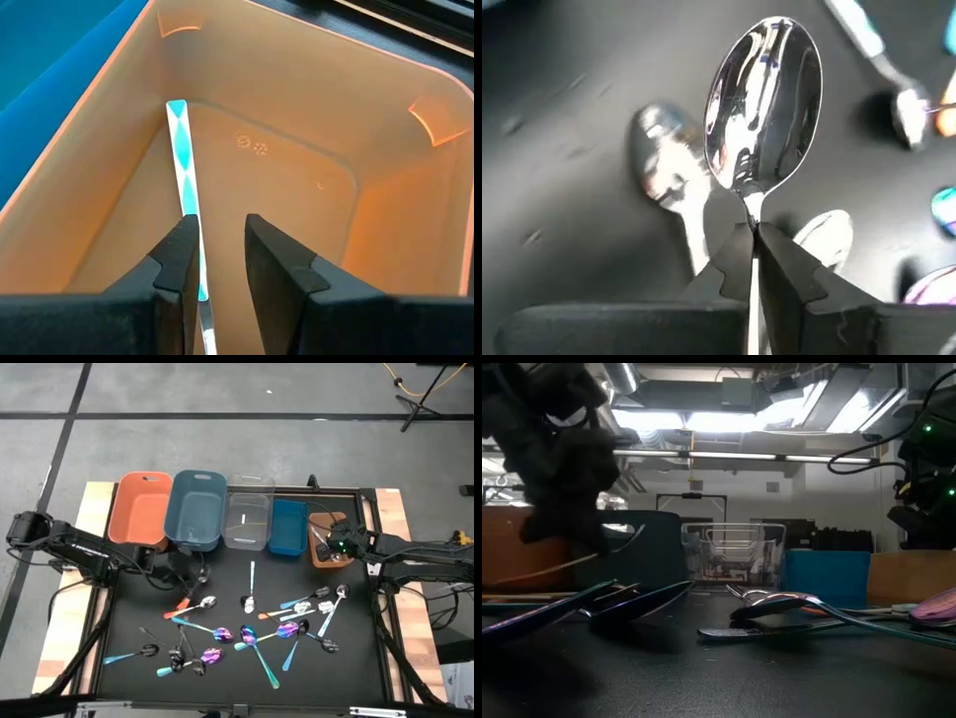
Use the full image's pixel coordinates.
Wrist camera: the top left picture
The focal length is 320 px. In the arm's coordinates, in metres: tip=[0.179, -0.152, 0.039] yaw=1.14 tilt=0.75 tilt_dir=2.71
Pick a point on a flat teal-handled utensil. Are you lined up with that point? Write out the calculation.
Flat teal-handled utensil: pixel (187, 187)
Going straight down, the gripper lands at: (215, 255)
Error right in the image ≈ -0.014 m
Error up in the image ≈ 0.030 m
Image right, in the arm's axes = (cos(yaw), sin(yaw)) = (cos(1.14), sin(1.14)) = (0.418, 0.909)
Image up, in the arm's axes = (-sin(yaw), cos(yaw)) = (-0.909, 0.418)
Move = error right × image right + error up × image up = -0.014 × (0.418, 0.909) + 0.030 × (-0.909, 0.418) = (-0.033, 0.000) m
Goal = tip + move = (0.179, -0.152) + (-0.033, 0.000) = (0.146, -0.152) m
Length of the move = √((-0.033)² + 0.000²) = 0.033 m
Lined up (within 0.02 m)? 0.033 ≥ 0.02, so no
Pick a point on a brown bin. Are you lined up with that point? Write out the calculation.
Brown bin: pixel (392, 168)
Going straight down, the gripper lands at: (215, 255)
Error right in the image ≈ 0.079 m
Error up in the image ≈ 0.034 m
Image right, in the arm's axes = (cos(yaw), sin(yaw)) = (cos(1.14), sin(1.14)) = (0.418, 0.909)
Image up, in the arm's axes = (-sin(yaw), cos(yaw)) = (-0.909, 0.418)
Move = error right × image right + error up × image up = 0.079 × (0.418, 0.909) + 0.034 × (-0.909, 0.418) = (0.002, 0.086) m
Goal = tip + move = (0.179, -0.152) + (0.002, 0.086) = (0.181, -0.066) m
Length of the move = √(0.002² + 0.086²) = 0.086 m
Lined up (within 0.02 m)? 0.086 ≥ 0.02, so no
